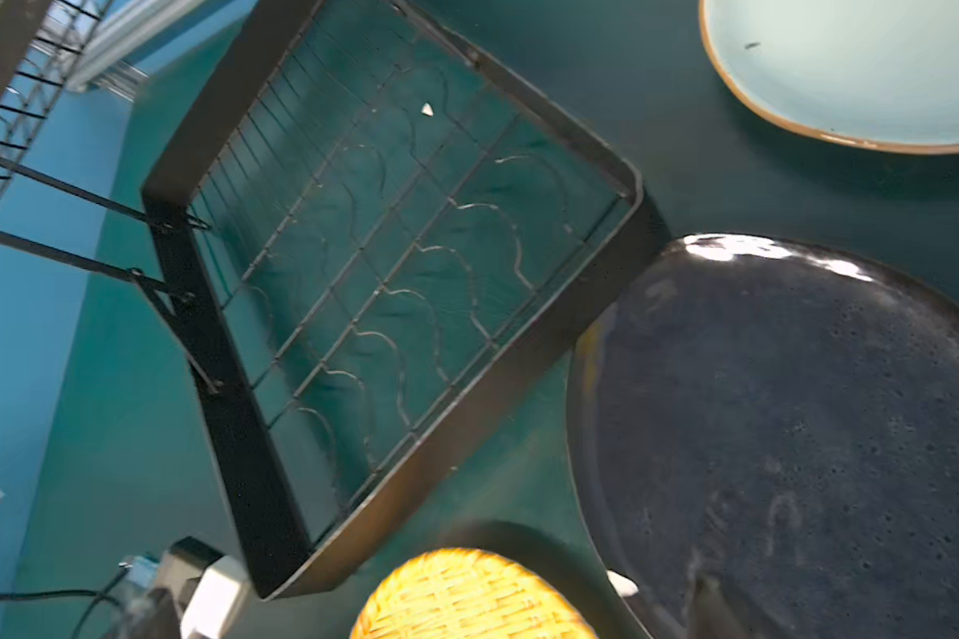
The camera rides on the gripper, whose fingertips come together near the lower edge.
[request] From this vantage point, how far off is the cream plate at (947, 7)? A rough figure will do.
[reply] approx. 233 millimeters
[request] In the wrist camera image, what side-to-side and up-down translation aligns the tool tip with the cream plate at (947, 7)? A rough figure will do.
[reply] 232 millimeters right / 89 millimeters up
